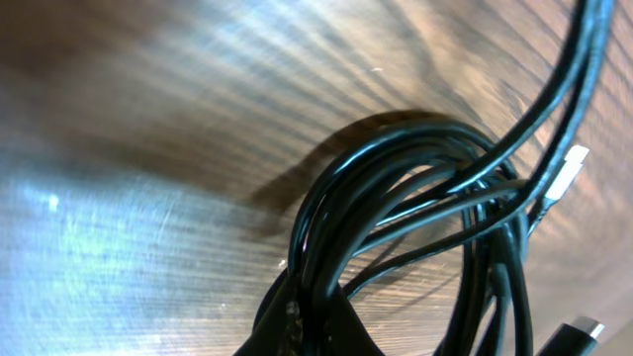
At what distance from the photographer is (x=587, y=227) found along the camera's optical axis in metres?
0.239

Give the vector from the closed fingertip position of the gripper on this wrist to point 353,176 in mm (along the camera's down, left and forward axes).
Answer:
(-34, -12, 1)

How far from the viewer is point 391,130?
100 mm

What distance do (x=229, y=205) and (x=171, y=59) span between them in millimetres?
44

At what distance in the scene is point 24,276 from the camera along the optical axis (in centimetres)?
8.2

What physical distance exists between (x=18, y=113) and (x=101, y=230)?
0.111ft

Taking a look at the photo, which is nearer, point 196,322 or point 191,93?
point 191,93

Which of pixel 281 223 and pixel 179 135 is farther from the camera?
pixel 281 223

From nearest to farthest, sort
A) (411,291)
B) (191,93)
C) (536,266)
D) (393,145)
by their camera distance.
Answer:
(191,93), (393,145), (411,291), (536,266)

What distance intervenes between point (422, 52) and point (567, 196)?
6.36 inches

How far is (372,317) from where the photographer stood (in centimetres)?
17.4

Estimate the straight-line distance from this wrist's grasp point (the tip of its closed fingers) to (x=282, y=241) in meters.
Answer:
0.024

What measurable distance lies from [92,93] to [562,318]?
19.32 inches

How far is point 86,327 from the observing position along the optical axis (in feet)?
0.326

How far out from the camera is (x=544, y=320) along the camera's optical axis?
1.125ft

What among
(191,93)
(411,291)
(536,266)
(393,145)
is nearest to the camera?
(191,93)

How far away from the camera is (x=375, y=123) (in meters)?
0.102

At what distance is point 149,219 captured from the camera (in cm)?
8.8

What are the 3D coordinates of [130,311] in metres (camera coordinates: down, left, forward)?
(0.043, 0.061, 0.103)

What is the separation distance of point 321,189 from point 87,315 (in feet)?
0.266

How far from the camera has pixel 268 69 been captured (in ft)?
0.260

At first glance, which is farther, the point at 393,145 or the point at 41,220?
the point at 393,145

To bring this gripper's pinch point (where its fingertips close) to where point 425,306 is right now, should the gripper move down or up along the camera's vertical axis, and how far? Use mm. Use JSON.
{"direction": "down", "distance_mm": 44}

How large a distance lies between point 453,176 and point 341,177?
3.7cm

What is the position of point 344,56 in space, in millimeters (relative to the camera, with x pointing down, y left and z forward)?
(-33, -7, 86)

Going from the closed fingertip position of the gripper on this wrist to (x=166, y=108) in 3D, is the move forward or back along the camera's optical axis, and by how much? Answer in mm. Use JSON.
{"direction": "back", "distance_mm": 21}

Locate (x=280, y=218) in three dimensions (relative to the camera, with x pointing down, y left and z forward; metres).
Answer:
(0.013, 0.012, 0.107)
